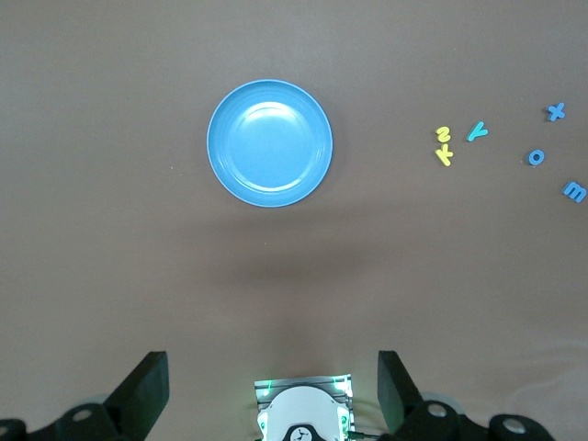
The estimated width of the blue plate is 19.7 cm.
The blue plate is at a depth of 57.6 cm.
